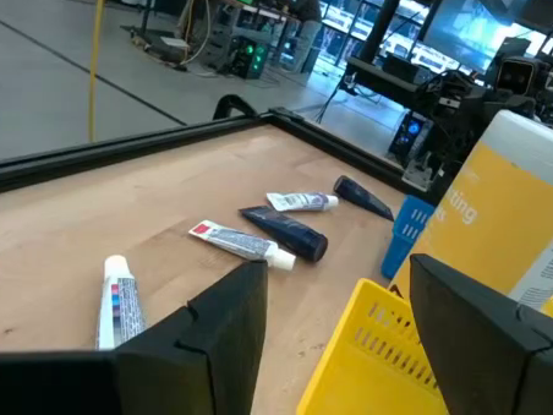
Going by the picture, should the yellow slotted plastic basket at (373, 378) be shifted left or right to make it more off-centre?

Right

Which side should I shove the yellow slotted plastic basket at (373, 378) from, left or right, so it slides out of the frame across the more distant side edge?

Right

